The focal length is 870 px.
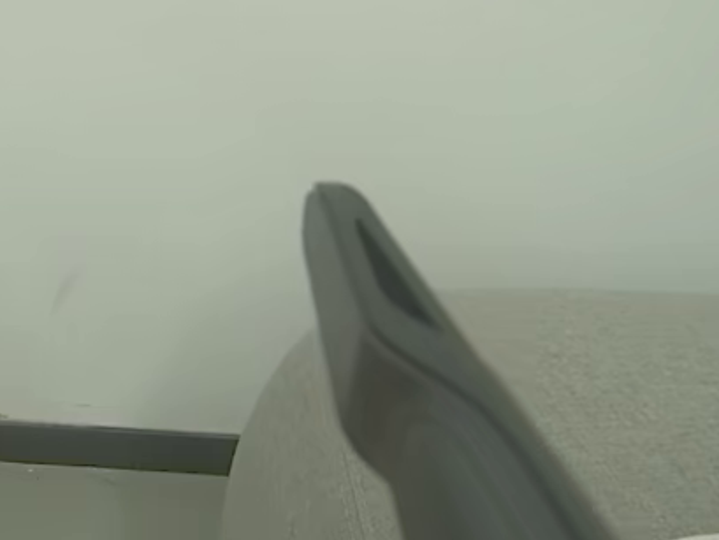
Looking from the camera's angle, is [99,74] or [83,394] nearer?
[99,74]

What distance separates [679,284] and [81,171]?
51.3cm

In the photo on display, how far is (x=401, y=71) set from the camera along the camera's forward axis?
70.8cm

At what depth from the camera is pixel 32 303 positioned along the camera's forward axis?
754mm

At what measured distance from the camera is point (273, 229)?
0.76 meters

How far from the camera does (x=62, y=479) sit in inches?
32.84

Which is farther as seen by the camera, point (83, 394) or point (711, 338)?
point (83, 394)

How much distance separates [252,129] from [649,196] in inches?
12.80

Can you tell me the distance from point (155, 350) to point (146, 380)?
0.04 m

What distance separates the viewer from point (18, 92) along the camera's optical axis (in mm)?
656

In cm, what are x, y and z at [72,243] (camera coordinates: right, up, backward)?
(-24.5, 2.3, -73.1)

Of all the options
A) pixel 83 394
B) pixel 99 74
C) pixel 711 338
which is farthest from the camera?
pixel 83 394

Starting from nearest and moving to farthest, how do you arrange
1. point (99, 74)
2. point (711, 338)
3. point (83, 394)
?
point (711, 338) → point (99, 74) → point (83, 394)

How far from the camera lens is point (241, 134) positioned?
71.0 centimetres

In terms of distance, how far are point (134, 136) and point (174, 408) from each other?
0.936 ft

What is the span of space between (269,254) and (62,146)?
0.667ft

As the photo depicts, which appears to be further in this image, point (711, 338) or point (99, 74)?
point (99, 74)

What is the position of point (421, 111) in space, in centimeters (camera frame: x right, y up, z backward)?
(4.5, 12.5, -72.8)

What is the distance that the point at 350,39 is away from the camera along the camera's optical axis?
0.69 meters

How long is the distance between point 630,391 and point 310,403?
14.3cm

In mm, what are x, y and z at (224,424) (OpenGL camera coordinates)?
(-129, -152, -853)

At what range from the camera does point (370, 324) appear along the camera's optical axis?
9.2 centimetres

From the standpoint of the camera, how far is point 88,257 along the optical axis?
2.427 feet
